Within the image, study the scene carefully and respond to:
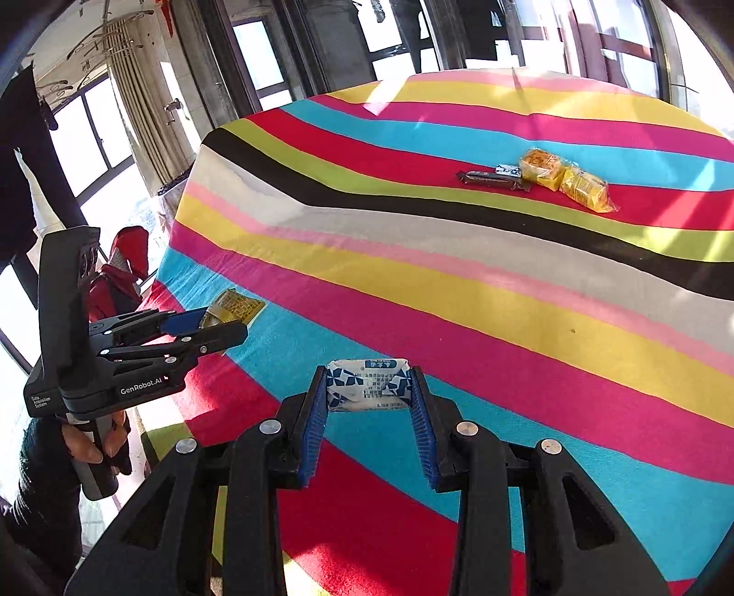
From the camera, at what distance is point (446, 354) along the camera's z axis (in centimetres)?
16.7

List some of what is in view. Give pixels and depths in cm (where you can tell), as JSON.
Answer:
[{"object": "dark bar", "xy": [493, 179], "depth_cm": 30.9}, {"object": "curtain", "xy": [137, 91]}, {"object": "blue-and-white snack packet", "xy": [368, 383], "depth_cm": 11.5}, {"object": "bright striped cloth", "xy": [458, 284], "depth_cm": 20.8}]

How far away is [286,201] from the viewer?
16.14 inches

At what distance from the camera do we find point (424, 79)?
36.6 centimetres

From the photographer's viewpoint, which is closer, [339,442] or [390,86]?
[339,442]

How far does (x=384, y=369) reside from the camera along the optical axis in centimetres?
11.7

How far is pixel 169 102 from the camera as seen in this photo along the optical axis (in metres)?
1.292

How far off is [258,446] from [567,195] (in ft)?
1.235

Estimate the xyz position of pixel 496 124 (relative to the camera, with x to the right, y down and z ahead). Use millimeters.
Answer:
(189, -268, 325)

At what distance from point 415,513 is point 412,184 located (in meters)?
0.385

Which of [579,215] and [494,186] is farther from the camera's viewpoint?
[494,186]

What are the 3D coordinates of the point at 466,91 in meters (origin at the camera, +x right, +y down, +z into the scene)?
(0.156, -0.341, 0.333)

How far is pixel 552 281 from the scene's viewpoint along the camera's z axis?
0.184 m

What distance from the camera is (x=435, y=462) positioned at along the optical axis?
0.220 feet

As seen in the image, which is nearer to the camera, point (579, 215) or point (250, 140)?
point (579, 215)

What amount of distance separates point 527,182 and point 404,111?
252mm

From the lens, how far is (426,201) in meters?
0.325

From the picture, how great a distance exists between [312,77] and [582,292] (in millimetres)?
1091
